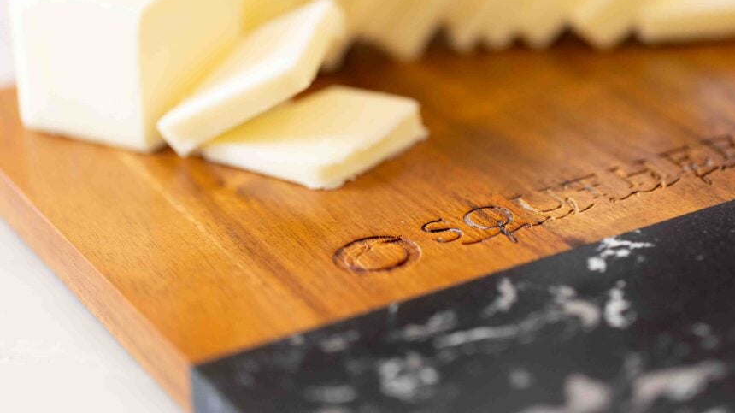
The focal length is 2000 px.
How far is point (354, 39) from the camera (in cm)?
45.6
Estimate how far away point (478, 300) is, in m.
0.348
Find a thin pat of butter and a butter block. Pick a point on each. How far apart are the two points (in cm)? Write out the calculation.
Thin pat of butter: pixel (321, 137), depth ≈ 39.5 cm
Butter block: pixel (119, 38), depth ≈ 38.8 cm
Difference in the image plane ≈ 4.3 cm
Depth difference = 39.5 − 38.8 = 0.7 cm
Straight-line distance = √(difference in the image plane² + depth difference²) = √(4.3² + 0.7²) = 4.4 cm
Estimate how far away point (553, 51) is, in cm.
45.8
